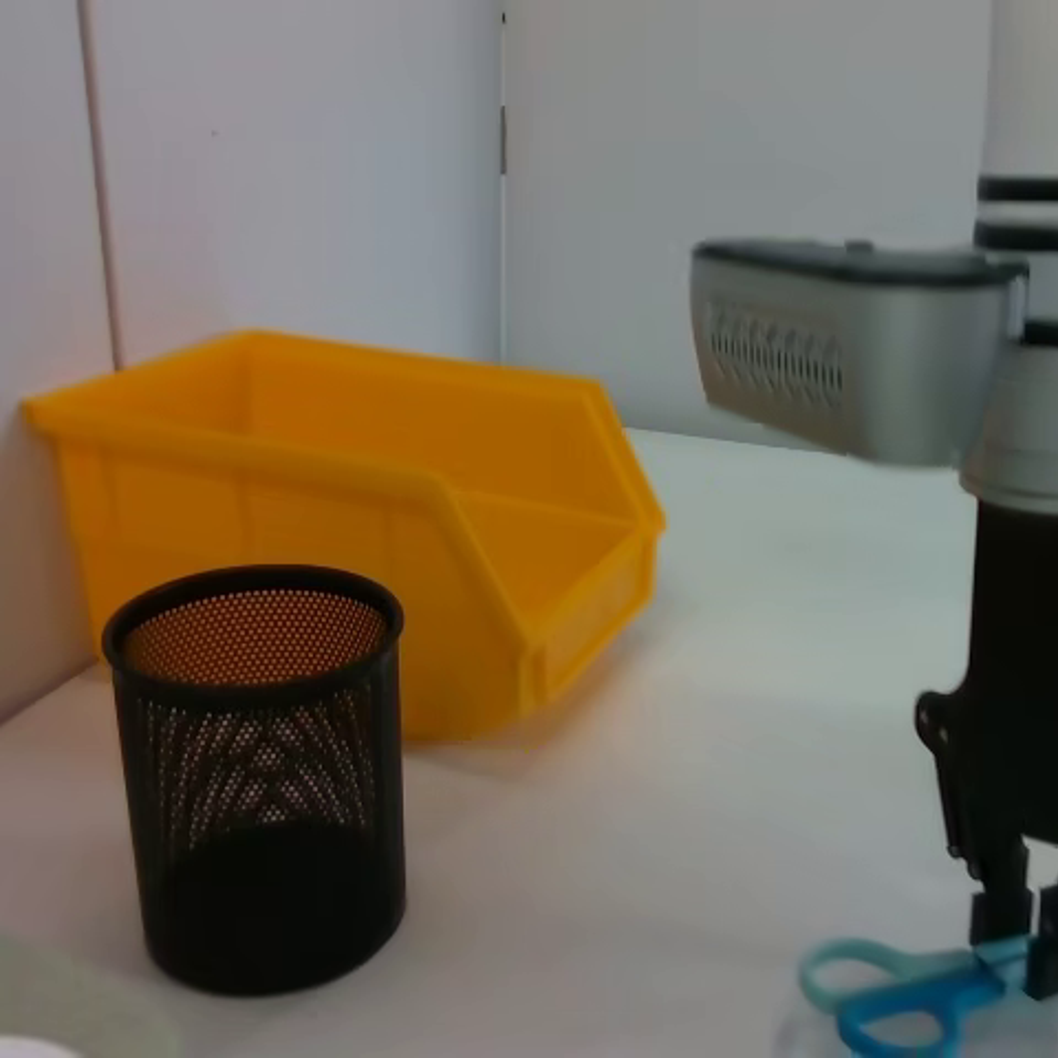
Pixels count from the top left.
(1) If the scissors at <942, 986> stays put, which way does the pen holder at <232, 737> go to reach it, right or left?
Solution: right
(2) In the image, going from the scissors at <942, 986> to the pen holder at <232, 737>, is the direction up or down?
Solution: up
